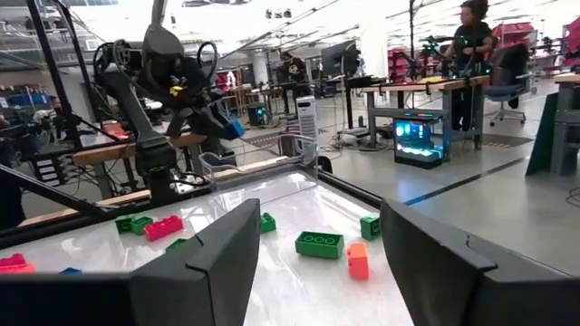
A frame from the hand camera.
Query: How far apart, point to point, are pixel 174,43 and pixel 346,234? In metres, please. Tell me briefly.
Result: About 0.44 m apart.
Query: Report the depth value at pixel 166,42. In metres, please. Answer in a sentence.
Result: The camera is 0.50 m from pixel 166,42.
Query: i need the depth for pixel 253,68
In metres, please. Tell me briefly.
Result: Around 5.13 m.
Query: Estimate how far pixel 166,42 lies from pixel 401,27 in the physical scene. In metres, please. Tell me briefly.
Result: Roughly 4.66 m in a straight line.
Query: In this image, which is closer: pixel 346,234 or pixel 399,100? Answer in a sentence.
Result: I'd say pixel 346,234.
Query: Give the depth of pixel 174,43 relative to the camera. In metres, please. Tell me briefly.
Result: Approximately 0.51 m.
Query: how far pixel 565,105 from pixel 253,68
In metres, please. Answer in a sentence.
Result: My estimate is 4.15 m.
